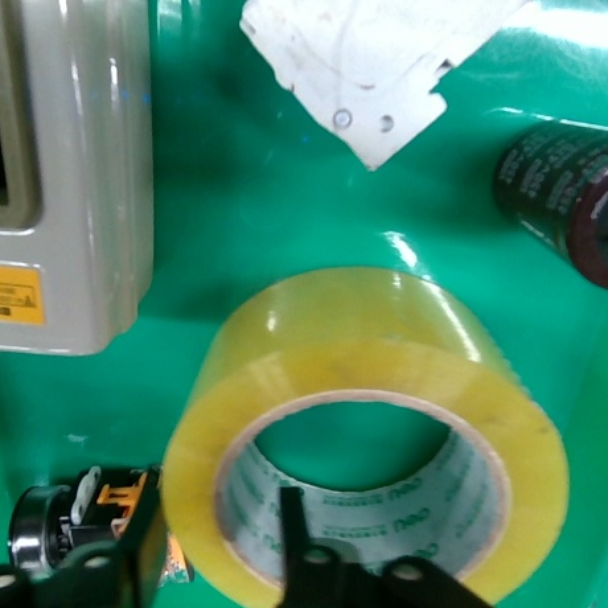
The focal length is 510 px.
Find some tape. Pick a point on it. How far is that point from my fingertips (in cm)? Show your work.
Where the fingertips would meet: pixel (224, 516), depth ~ 16.4 cm
Tape: pixel (329, 336), depth ~ 11.6 cm
Forward = object depth - fingertip depth = 11.6 - 16.4 = -4.8 cm
Right of the fingertips ~ 2.7 cm
Down from the fingertips ~ -5.9 cm
Total distance = sqrt(forward**2 + right**2 + down**2) = sqrt((-4.8)**2 + 2.7**2 + (-5.9)**2) = 8.1 cm
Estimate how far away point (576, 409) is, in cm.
17.2
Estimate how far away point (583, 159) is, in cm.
10.5
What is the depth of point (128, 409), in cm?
19.3
